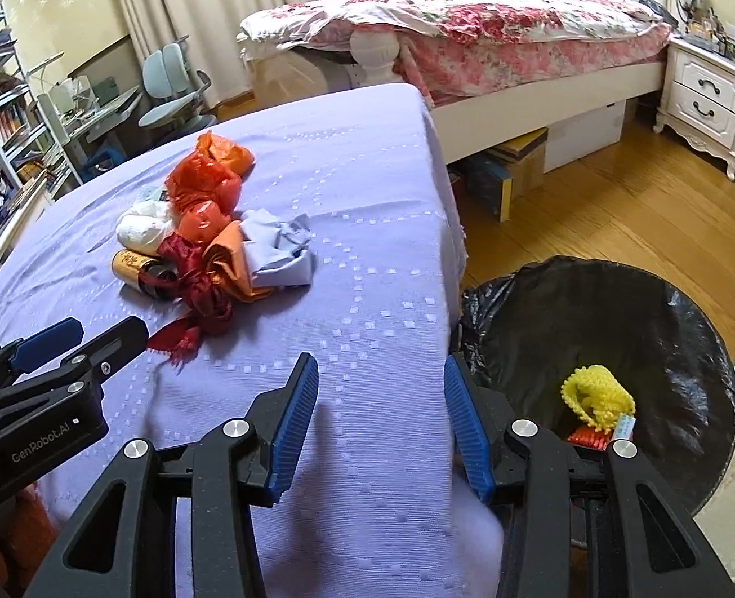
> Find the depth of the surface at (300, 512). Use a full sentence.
The range from the camera to the surface at (300, 512) is 0.104 m.
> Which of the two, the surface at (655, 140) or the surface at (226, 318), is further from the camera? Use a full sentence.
Between the surface at (655, 140) and the surface at (226, 318), the more distant from the lens is the surface at (655, 140).
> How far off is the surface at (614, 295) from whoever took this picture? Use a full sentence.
In camera coordinates, the surface at (614, 295) has a depth of 0.285 m.
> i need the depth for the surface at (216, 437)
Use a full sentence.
Measured from the camera, the surface at (216, 437) is 0.071 m away.
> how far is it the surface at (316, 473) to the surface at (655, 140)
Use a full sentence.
The direct distance between the surface at (316, 473) and the surface at (655, 140) works out to 1.949 m.
